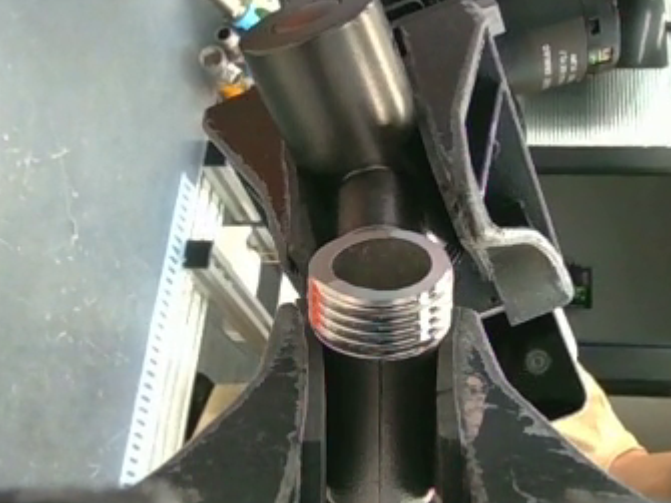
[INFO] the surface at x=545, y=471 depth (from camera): 7.6 centimetres
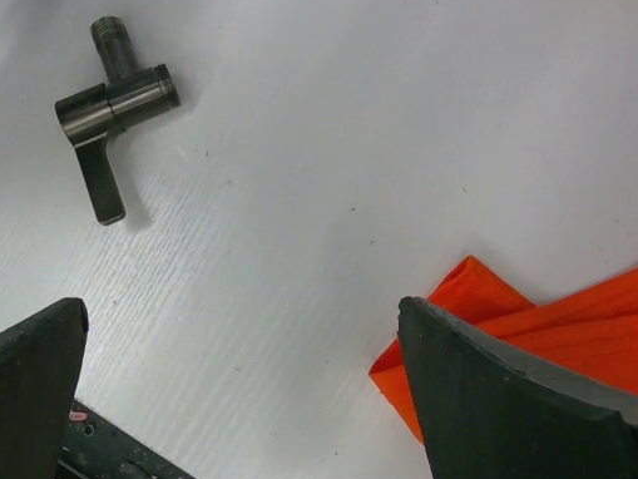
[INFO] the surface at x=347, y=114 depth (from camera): 30.9 centimetres
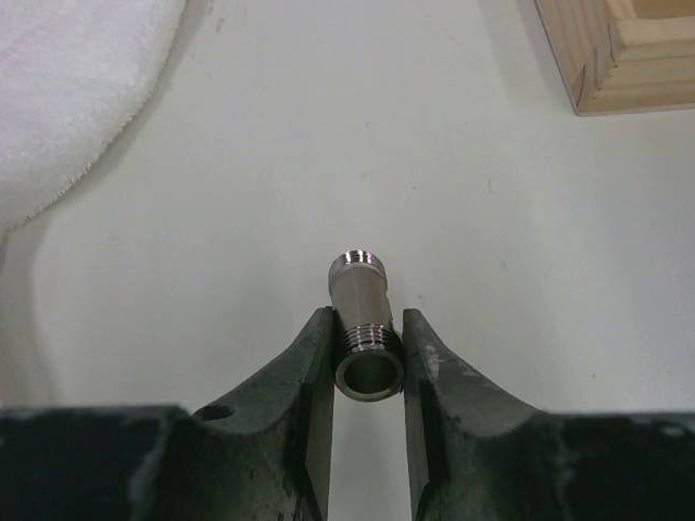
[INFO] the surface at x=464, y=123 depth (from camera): 25.1 centimetres
